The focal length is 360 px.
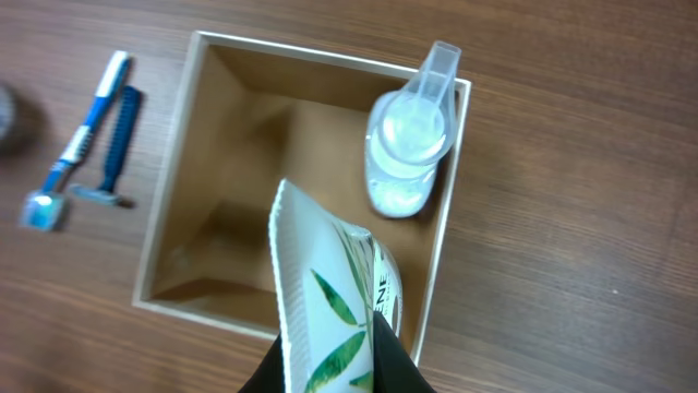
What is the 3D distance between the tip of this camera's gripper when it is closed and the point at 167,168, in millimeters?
188

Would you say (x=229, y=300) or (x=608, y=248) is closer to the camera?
(x=229, y=300)

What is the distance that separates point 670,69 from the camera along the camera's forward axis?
12.70 inches

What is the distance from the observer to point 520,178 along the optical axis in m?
0.321

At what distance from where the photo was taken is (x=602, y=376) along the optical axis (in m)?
0.308

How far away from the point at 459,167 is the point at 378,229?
0.307 ft

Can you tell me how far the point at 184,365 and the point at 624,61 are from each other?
494 millimetres

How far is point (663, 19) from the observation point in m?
0.326

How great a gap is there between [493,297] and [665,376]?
0.527 feet

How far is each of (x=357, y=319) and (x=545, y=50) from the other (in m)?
0.351

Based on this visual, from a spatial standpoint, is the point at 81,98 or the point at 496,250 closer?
the point at 496,250

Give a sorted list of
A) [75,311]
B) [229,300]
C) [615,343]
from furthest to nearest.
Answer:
[75,311] → [615,343] → [229,300]

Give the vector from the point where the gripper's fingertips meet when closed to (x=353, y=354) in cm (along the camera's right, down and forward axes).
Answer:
(0.2, -0.2, -2.3)

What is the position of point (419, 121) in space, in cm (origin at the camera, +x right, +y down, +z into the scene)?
(3.4, -3.4, 16.4)

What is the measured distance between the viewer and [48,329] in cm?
33.1

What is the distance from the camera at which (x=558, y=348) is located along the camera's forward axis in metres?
0.311

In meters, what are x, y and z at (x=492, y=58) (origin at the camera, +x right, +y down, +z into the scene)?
(0.137, -0.128, 0.330)

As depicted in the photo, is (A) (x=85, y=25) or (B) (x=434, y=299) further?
(A) (x=85, y=25)

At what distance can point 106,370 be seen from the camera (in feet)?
1.070

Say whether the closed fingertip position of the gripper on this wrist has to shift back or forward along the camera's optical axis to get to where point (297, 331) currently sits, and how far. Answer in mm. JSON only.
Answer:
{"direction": "back", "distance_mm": 33}

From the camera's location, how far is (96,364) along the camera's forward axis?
1.072 feet

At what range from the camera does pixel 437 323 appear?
317 mm

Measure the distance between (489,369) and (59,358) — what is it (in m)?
0.396

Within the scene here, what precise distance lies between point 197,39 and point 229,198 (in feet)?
0.465

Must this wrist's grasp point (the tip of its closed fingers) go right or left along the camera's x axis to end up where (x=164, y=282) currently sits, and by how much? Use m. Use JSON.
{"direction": "left", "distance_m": 0.126}

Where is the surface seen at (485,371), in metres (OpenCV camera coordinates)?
(0.125, 0.157, 0.312)

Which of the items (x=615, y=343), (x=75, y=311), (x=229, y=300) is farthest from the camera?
(x=75, y=311)
